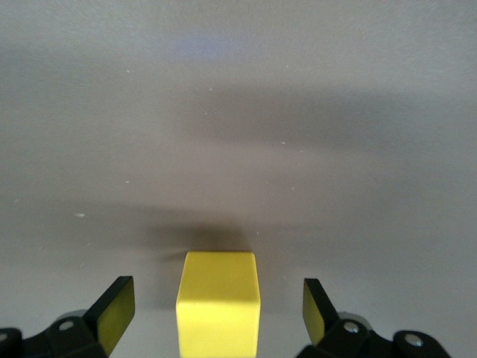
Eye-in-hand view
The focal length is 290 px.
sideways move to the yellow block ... Left by 0.002 metres
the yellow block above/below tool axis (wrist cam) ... Down by 0.013 metres
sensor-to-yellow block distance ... 0.167 metres
